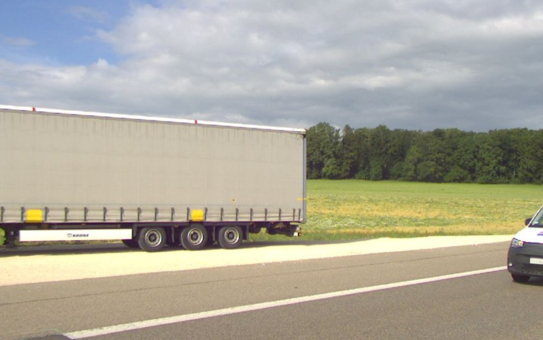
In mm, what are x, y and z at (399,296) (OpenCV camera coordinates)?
(2077, 1979, 9170)

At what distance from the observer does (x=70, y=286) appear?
945cm

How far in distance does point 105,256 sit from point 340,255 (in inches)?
267

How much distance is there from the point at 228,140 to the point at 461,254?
7927 millimetres

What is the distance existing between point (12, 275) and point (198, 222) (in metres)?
7.36

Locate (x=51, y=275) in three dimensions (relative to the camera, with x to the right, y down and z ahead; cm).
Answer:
(-455, 209, 1105)

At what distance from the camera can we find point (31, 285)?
31.4 ft

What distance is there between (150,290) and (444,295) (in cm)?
485

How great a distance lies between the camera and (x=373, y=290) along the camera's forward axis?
9609mm

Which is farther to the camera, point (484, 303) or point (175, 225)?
point (175, 225)

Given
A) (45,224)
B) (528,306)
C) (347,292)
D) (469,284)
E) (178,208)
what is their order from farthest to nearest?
(178,208), (45,224), (469,284), (347,292), (528,306)

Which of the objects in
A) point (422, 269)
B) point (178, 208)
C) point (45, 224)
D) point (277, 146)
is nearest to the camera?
point (422, 269)

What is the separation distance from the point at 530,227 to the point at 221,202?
9.51m

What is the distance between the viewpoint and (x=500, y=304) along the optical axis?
27.8 ft

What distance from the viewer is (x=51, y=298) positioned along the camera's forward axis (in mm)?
8304

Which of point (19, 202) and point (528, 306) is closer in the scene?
point (528, 306)

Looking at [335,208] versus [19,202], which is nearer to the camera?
[19,202]

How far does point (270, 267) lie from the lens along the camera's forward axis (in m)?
12.8

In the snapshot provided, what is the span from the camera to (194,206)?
57.8 ft

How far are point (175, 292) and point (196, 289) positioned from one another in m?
0.53

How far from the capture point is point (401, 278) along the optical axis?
11318mm

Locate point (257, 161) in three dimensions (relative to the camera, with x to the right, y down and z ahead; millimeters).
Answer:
(-493, -269, 18823)

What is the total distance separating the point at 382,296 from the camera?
358 inches
